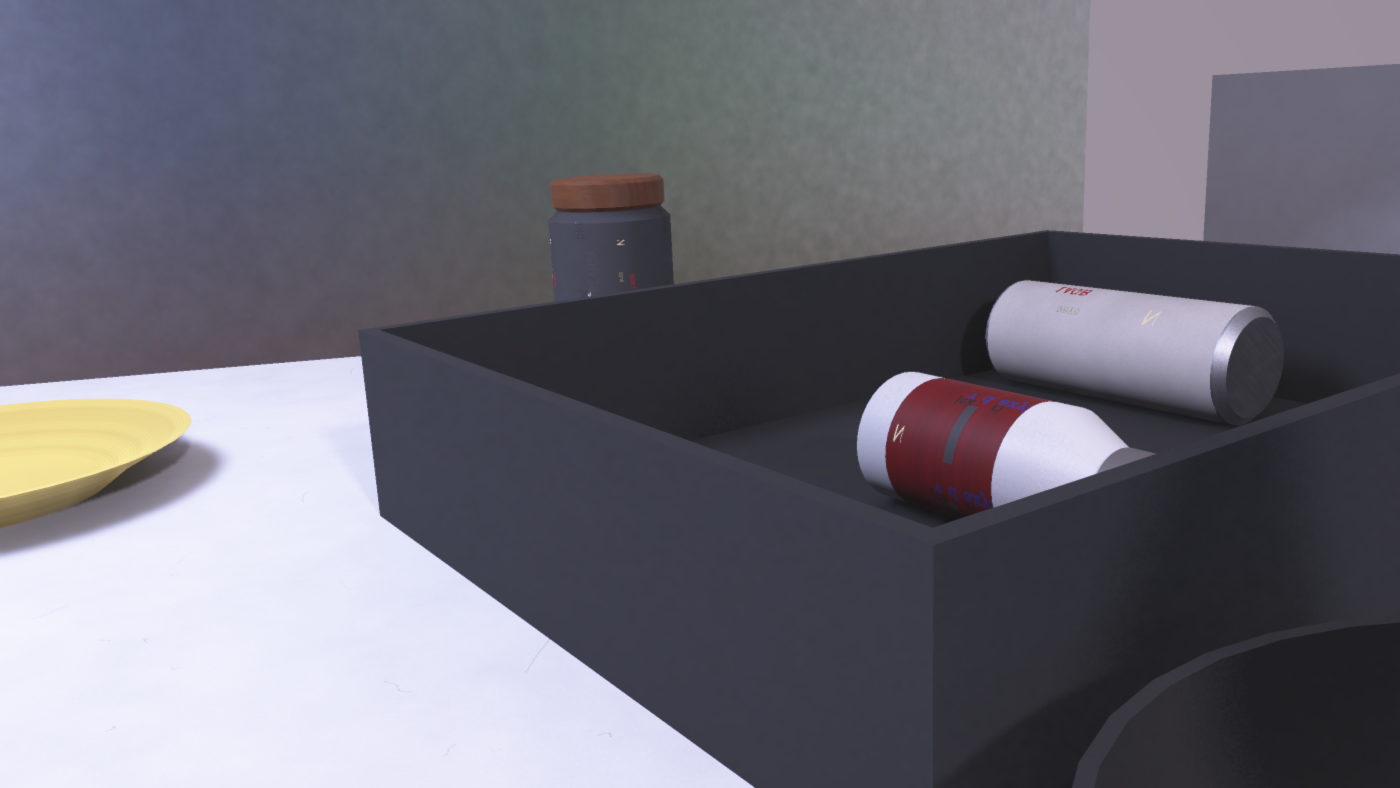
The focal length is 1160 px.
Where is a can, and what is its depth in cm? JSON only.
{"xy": [1138, 349], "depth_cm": 52.7}
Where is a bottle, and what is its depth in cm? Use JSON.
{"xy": [977, 444], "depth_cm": 38.3}
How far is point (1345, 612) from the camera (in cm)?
29.7
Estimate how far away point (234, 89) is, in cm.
275.1
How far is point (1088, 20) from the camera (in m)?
5.00
